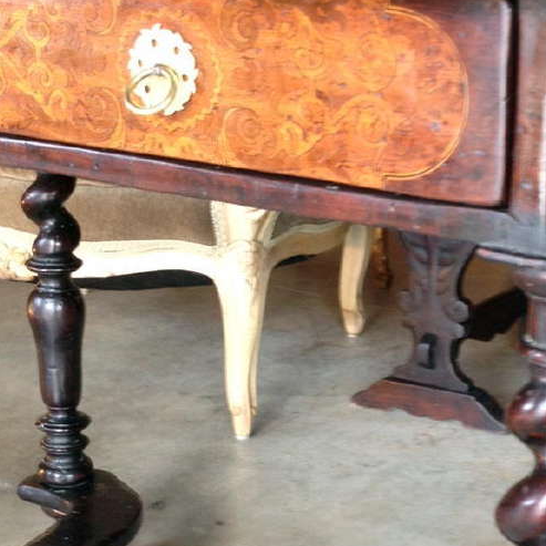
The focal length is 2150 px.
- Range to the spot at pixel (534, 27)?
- From where the picture was taken, the spot at pixel (534, 27) is about 1.92 metres away.
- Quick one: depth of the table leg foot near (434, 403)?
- The distance between the lens and the table leg foot near (434, 403) is 3.94 metres.
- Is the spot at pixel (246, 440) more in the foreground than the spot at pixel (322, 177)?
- No.
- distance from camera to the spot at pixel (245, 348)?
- From the viewpoint of this photo, the spot at pixel (245, 348) is 3.72 metres away.
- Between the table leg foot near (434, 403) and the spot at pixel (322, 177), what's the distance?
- The vector from the table leg foot near (434, 403) to the spot at pixel (322, 177) has a length of 1.89 metres.
